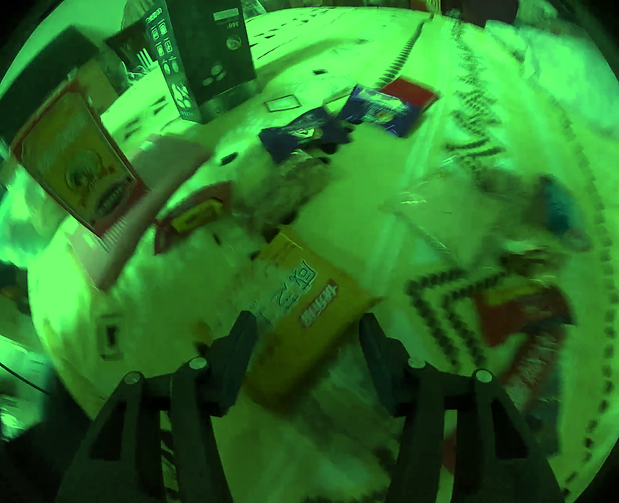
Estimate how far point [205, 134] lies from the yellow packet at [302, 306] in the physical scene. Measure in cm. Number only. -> 21.9
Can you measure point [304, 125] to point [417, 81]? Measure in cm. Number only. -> 18.7
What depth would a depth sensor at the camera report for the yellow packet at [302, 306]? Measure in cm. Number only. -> 11.3
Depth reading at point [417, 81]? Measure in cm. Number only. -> 21.9
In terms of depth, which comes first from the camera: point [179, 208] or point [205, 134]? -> point [179, 208]
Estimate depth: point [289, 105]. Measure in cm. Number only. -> 21.3
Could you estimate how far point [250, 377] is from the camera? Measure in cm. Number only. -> 10.7
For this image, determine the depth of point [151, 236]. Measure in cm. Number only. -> 16.5
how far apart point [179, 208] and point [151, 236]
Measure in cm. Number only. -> 4.2
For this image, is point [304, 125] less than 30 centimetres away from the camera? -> Yes
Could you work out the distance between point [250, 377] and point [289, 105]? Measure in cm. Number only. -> 24.5
